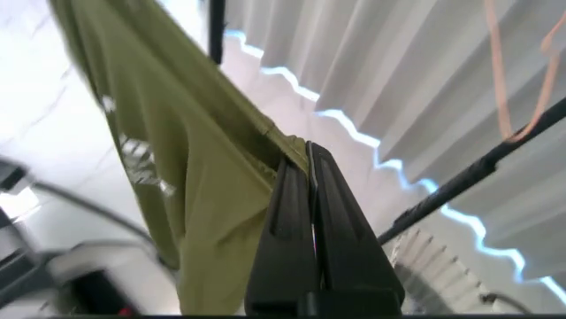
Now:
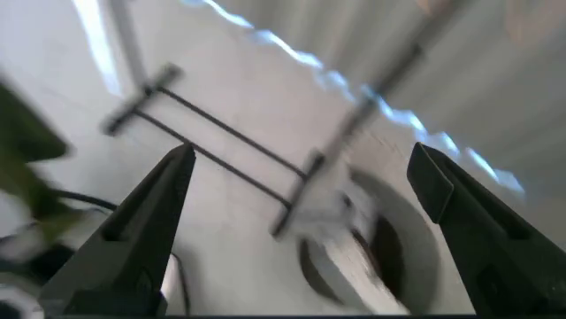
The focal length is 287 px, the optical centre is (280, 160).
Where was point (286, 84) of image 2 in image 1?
[345, 162]
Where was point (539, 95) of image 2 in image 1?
out of view
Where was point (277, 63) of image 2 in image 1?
[339, 140]
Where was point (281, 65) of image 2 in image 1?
[343, 143]
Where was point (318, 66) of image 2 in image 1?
[380, 150]
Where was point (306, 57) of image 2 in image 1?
[369, 140]
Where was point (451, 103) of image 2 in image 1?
[524, 218]
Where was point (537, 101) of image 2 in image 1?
out of view
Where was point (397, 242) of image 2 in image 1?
out of view
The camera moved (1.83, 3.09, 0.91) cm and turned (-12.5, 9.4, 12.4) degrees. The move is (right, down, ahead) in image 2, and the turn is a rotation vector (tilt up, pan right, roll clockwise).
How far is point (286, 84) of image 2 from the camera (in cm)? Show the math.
Same point in image 1: (345, 162)
Lens distortion: small
Corrected for the turn = (345, 162) rotated by (12.5, -9.4, -12.4) degrees = (290, 90)
Disparity in y = 90 - 84 = 6 px, too small to triangulate
Estimated depth: about 137.8 cm
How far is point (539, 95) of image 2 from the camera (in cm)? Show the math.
Same point in image 1: out of view, so can't triangulate
Estimated depth: about 102.8 cm
